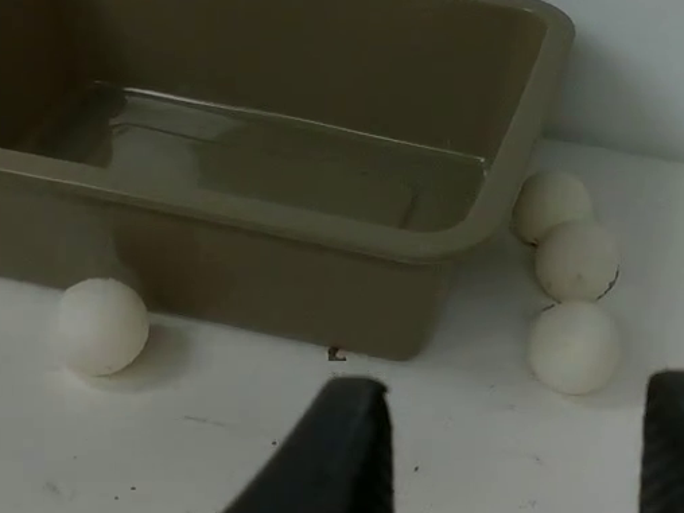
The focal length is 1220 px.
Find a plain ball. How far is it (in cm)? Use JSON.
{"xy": [576, 337], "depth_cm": 51.3}
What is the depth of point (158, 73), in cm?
70.1
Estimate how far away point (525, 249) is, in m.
0.614
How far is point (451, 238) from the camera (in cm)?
47.1
